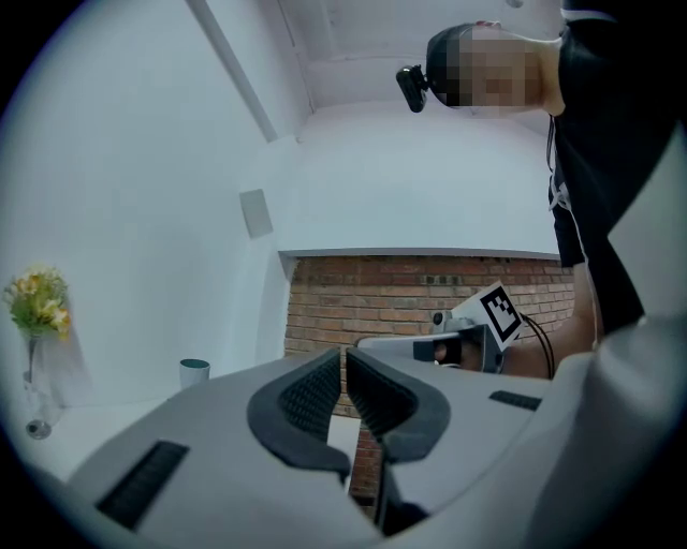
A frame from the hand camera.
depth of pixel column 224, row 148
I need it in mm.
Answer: 526 mm from the camera.
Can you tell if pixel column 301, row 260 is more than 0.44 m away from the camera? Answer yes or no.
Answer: Yes.
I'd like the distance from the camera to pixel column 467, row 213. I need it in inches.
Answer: Close to 25.8 in.
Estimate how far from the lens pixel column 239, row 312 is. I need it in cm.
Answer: 65.7 cm, roughly.
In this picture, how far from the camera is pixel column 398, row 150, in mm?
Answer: I'd say 851 mm.
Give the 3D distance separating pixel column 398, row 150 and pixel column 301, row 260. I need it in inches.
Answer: About 36.4 in, straight-line.
